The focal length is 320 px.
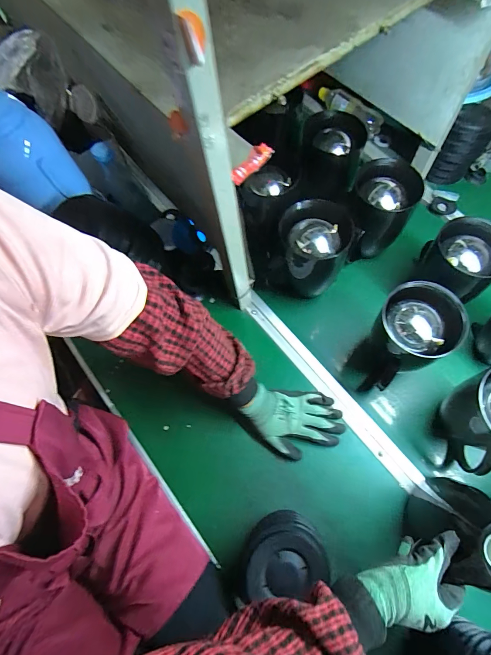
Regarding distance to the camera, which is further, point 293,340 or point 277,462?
point 293,340

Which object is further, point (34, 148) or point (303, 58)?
point (34, 148)

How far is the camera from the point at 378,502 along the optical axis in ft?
1.661

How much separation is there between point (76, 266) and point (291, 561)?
1.464ft

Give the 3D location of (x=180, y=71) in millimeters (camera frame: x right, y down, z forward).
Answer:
(-51, -222, 302)

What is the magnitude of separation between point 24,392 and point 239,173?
1.082 ft

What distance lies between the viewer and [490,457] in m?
0.432

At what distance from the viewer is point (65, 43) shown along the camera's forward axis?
640 mm

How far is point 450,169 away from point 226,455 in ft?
2.657

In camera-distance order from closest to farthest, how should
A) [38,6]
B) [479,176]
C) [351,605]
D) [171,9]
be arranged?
[171,9]
[351,605]
[38,6]
[479,176]

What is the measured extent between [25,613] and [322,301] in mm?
714

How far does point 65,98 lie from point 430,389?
0.952 metres

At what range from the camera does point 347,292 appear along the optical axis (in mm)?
730

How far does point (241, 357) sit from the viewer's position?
19.62 inches

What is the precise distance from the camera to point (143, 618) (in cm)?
42.6

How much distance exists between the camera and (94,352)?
669 millimetres

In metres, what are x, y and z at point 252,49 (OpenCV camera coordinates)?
(0.021, -0.420, 0.510)

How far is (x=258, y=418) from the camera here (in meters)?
0.553

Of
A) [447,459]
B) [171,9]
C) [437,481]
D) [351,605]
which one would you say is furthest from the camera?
[447,459]

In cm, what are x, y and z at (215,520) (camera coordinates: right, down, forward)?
(-4.1, 32.5, 51.7)

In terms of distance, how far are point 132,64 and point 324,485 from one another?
737mm

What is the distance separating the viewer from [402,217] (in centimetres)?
57.1

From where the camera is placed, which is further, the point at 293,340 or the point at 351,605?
the point at 293,340
